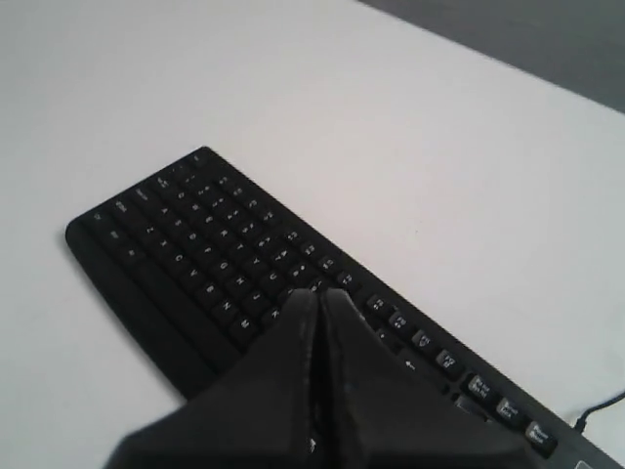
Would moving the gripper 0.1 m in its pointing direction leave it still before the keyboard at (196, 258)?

Yes

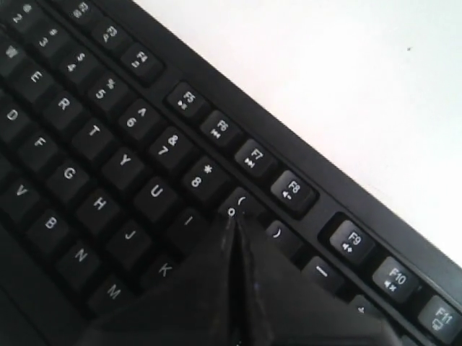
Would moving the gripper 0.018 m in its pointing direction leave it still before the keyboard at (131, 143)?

Yes

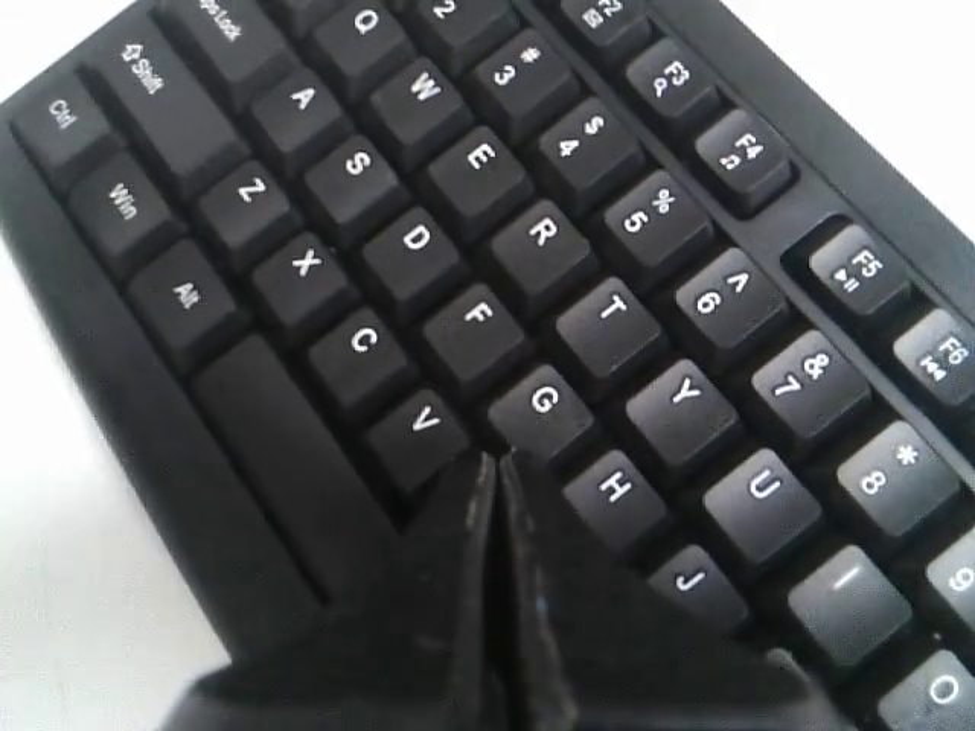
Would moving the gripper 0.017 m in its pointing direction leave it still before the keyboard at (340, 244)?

Yes

